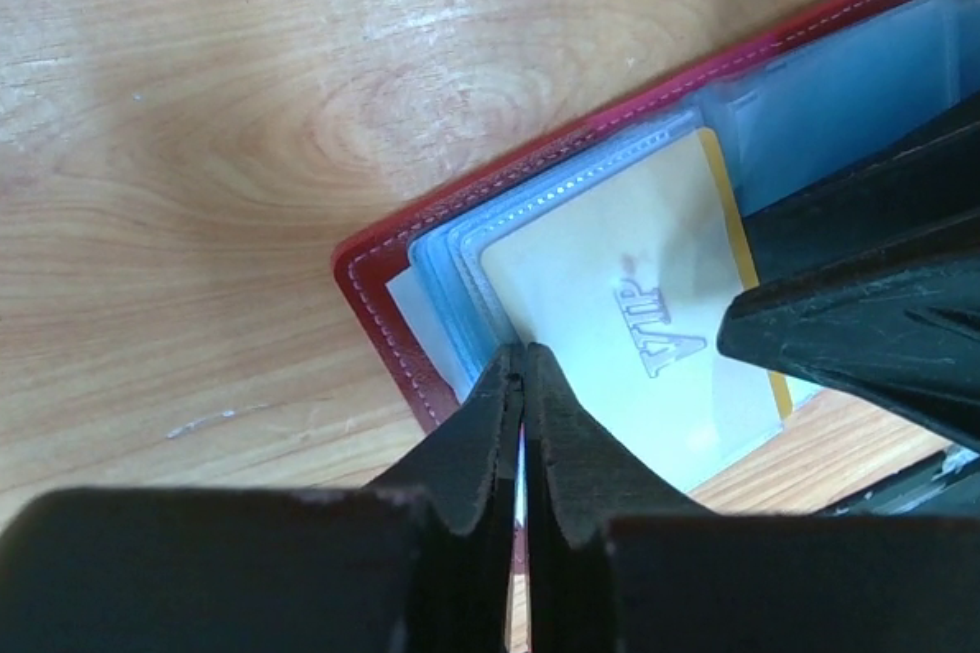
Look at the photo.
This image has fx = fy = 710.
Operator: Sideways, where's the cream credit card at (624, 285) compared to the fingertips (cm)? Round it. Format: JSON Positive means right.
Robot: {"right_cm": 2}
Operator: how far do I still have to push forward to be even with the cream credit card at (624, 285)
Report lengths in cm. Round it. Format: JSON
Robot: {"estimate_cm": 1}
